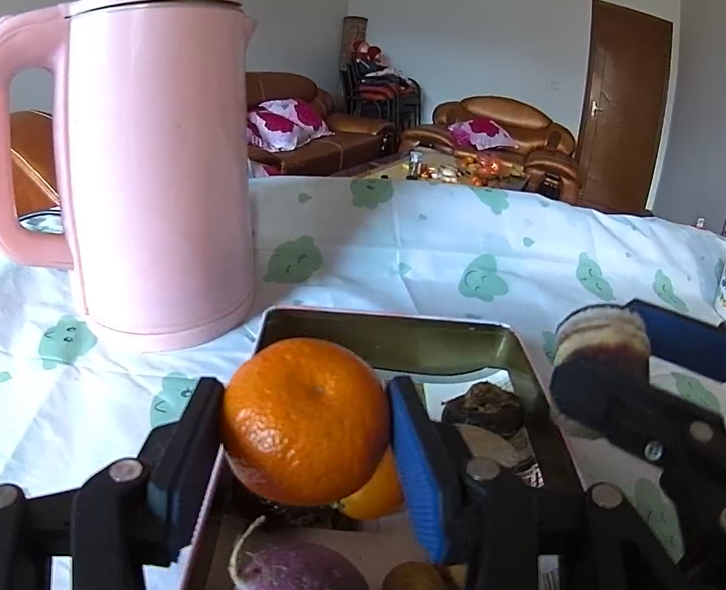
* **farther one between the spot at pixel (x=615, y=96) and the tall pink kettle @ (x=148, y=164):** the spot at pixel (x=615, y=96)
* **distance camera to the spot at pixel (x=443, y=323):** 25.1cm
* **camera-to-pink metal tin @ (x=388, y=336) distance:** 25.7cm
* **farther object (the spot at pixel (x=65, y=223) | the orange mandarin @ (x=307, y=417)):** the spot at pixel (x=65, y=223)
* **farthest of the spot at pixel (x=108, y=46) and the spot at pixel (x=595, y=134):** the spot at pixel (x=595, y=134)
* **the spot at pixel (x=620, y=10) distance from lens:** 296.7cm
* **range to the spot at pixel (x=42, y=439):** 17.6cm
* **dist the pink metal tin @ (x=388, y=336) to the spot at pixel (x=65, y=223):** 21.7cm
